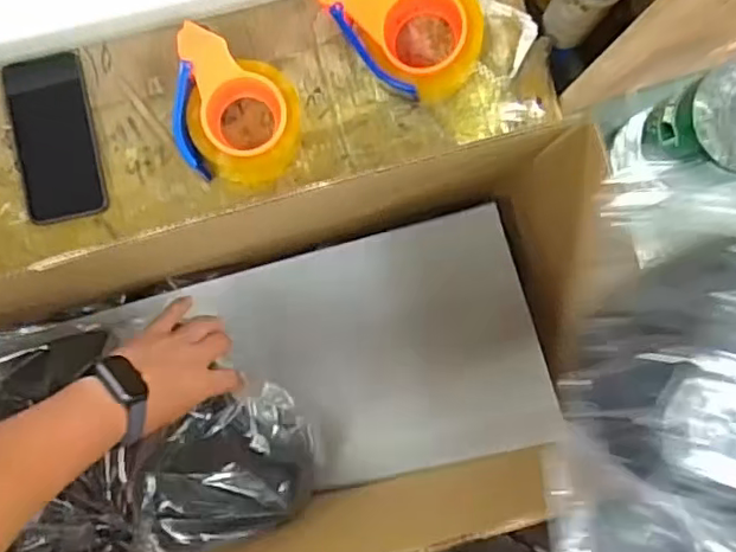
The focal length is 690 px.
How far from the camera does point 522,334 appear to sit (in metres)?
0.775

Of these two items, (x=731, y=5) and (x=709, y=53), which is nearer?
(x=731, y=5)

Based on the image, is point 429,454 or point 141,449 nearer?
point 141,449

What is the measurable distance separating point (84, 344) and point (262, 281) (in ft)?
0.710

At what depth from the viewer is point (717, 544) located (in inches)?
16.32

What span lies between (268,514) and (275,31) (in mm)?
495

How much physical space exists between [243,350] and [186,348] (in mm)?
168

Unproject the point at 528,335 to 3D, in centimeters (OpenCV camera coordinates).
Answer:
(17.6, 6.7, 77.1)

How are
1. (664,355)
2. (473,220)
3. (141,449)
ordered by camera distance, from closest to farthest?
1. (664,355)
2. (141,449)
3. (473,220)

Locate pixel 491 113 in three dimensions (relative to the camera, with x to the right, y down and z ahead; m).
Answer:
(0.121, -0.161, 0.694)

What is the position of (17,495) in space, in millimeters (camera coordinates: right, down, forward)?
(-227, 142, 429)

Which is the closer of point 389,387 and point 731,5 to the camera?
point 731,5

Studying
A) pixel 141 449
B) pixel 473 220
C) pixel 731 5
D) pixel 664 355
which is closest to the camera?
pixel 664 355

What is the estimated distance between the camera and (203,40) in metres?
0.636

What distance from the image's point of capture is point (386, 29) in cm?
67.3

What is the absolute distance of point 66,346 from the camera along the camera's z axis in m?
0.686

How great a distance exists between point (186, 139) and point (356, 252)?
0.859 feet

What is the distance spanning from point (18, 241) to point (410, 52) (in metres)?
0.434

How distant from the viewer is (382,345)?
82.2 centimetres

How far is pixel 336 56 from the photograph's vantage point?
2.296 ft

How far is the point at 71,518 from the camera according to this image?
2.437 ft

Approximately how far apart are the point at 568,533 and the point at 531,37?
479 mm

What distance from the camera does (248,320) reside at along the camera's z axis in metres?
0.809
